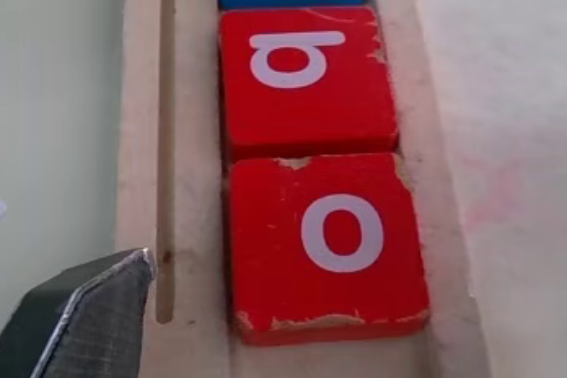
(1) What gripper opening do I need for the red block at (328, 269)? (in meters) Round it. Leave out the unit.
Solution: 0.03
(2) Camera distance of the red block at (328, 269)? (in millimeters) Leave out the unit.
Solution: 106
